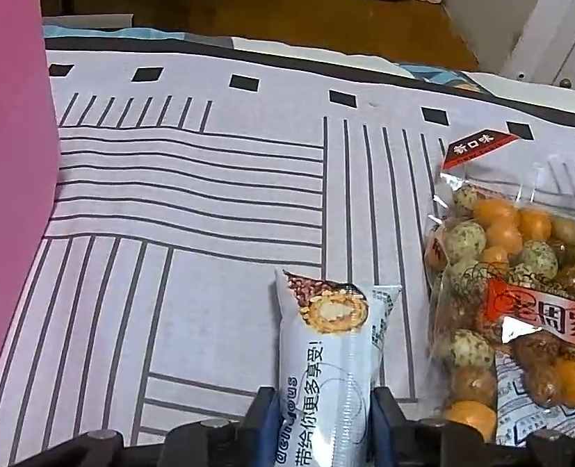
How far back from the lens is the point at <420, 208>? Around 231 mm.
what's the gap in depth from the point at <40, 398> to the point at <297, 55> 169 mm more distance.
Compute the depth of the point at <245, 257> in camera coordinates. Depth: 199 mm.
Work out how far the point at <349, 449> is from the camera's viewpoint. Around 127 mm.
How far is the point at <169, 304> from the point at <297, 55>? I get 203 mm.
Quick check: how far is the point at <420, 208> from the point at <245, 257>? Somewhere around 85 mm.
Is the point at <300, 128> more in the foreground than the point at <169, 304>? Yes or no? No
